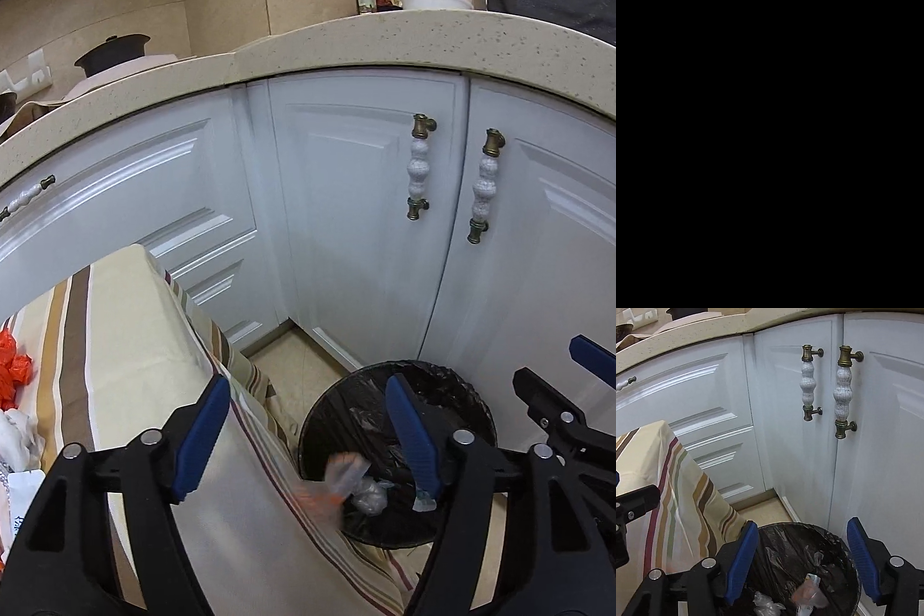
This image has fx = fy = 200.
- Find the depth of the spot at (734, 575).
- 7.3 cm
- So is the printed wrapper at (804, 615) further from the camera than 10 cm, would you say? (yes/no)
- yes
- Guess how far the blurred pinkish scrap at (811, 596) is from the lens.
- 30.7 cm
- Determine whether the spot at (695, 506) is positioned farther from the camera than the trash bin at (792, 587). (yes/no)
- yes
